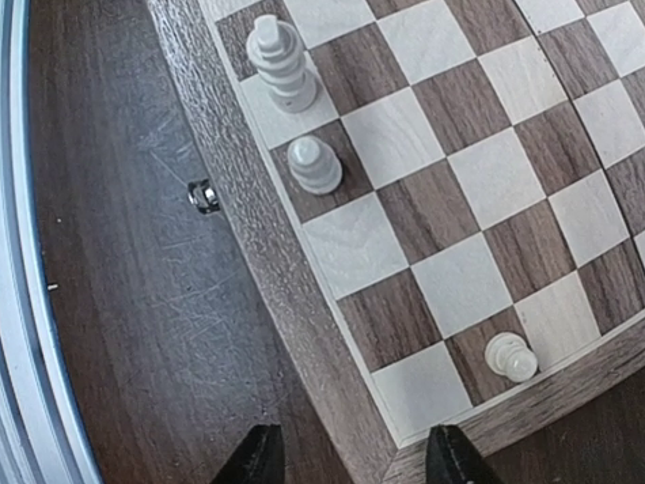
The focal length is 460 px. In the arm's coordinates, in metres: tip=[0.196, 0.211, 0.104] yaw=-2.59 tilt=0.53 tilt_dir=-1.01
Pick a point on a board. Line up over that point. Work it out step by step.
Board: pixel (538, 60)
Where the gripper would land: (356, 373)
Gap right in the picture: about 0.076 m
Gap up in the picture: about 0.119 m
Picture right, in the arm's axes = (cos(yaw), sin(yaw)) = (cos(-2.59), sin(-2.59)) = (-0.852, -0.524)
Picture up, in the arm's axes = (-sin(yaw), cos(yaw)) = (0.524, -0.852)
Move = gap right * picture right + gap up * picture up = 0.076 * (-0.852, -0.524) + 0.119 * (0.524, -0.852) = (-0.002, -0.141) m
Target = tip + move = (0.196, 0.211) + (-0.002, -0.141) = (0.194, 0.070) m
Length of the move = sqrt((-0.002)^2 + (-0.141)^2) = 0.141 m
Already lined up (within 0.02 m)? 0.141 >= 0.02, so no
